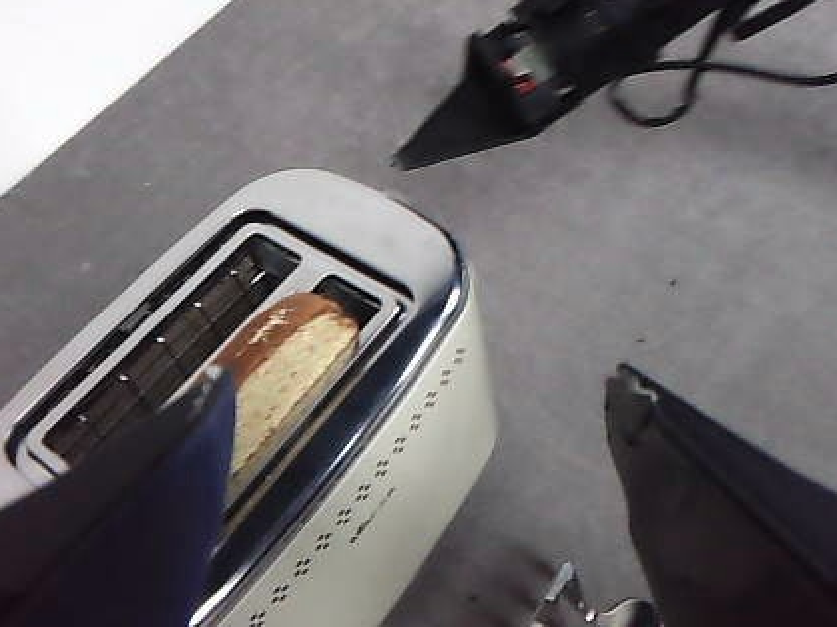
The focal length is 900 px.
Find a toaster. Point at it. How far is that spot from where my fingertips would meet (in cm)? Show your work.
Where the fingertips would meet: at (423, 398), depth ≈ 13.3 cm
Toaster: at (371, 474), depth ≈ 40.6 cm
Forward = object depth - fingertip depth = 40.6 - 13.3 = 27.3 cm
Right of the fingertips ≈ -2.3 cm
Down from the fingertips ≈ 9.0 cm
Distance = sqrt(forward^2 + right^2 + down^2) = sqrt(27.3^2 + (-2.3)^2 + 9.0^2) = 28.8 cm
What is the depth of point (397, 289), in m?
0.44
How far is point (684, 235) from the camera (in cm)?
65.6
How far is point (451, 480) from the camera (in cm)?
49.3
